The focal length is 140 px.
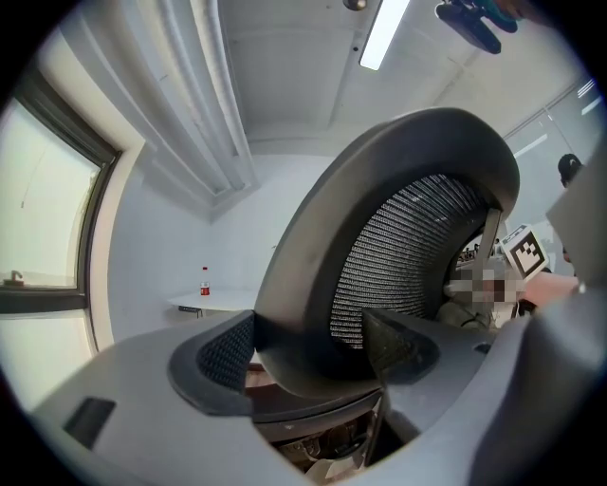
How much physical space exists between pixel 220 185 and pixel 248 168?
1.522 ft

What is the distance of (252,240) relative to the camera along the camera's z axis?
1.39 m

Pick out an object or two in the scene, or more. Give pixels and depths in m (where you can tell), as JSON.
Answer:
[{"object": "lit strip light", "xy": [385, 33]}, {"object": "white ceiling", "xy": [284, 57]}, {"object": "small red bottle", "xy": [206, 284], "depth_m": 0.829}, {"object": "white table", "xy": [223, 307], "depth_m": 0.698}, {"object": "dark-framed window", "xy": [53, 248]}]

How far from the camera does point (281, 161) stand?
1.62 m

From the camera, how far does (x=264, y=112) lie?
1.60m

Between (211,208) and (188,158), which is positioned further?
(211,208)

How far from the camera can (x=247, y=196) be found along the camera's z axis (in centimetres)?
148.1

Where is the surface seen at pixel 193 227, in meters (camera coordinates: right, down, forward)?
(-1.006, -0.126, 1.091)

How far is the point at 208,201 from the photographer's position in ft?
4.36

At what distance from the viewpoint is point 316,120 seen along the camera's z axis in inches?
68.66

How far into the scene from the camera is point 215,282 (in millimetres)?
1259

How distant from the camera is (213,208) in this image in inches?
55.90

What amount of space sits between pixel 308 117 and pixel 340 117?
1.659 feet

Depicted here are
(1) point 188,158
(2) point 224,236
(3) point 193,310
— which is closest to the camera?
(3) point 193,310

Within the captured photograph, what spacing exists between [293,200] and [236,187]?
26.27 inches

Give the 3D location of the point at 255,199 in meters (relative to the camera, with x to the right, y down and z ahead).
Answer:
(-0.550, -0.456, 1.483)

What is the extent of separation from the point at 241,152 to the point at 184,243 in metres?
0.86

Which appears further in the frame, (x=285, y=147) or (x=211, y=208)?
(x=285, y=147)
